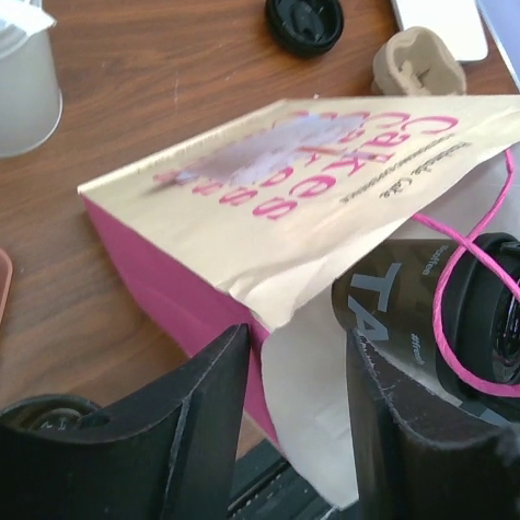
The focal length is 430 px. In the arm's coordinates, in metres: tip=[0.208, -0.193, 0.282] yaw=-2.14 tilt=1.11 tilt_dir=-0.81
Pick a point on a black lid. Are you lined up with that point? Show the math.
Black lid: at (307, 22)
Where the gripper would land if lowered straight down: (179, 343)
Offset right in the image: about 0.112 m
Offset up in the image: about 0.360 m
Image right, in the arm's axes = (cos(yaw), sin(yaw)) = (cos(-2.14), sin(-2.14)) = (-0.539, -0.842)
Image up, in the arm's axes = (-sin(yaw), cos(yaw)) = (0.842, -0.539)
Move = offset right * image right + offset up * image up = 0.112 * (-0.539, -0.842) + 0.360 * (0.842, -0.539) = (0.243, -0.288) m
Goal = tip + move = (0.208, -0.193) + (0.243, -0.288) = (0.451, -0.481) m
Distance to move = sqrt(0.243^2 + (-0.288)^2) = 0.377 m
Lined up (within 0.02 m)? 0.377 >= 0.02, so no
